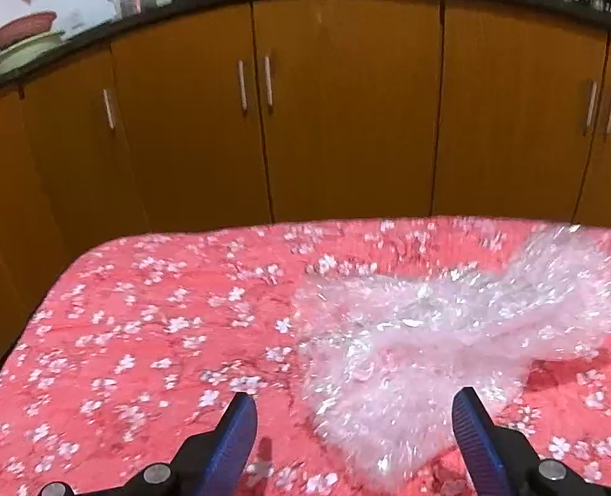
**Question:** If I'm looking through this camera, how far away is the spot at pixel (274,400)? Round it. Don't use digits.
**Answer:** seventeen centimetres

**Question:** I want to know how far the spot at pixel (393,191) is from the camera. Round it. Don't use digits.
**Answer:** eighty-six centimetres

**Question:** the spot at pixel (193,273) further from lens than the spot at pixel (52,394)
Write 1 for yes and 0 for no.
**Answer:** 1

